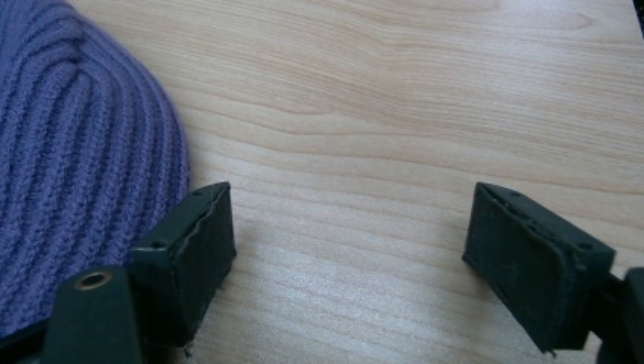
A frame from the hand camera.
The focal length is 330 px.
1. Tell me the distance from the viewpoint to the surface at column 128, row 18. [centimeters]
~16.2 centimeters
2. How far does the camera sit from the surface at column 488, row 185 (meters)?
~0.084 meters
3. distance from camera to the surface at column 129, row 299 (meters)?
~0.055 meters
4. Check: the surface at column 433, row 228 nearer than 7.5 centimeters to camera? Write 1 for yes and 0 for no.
0
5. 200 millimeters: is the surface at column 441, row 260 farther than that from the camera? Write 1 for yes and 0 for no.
0
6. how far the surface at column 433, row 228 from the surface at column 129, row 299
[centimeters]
~8.6 centimeters
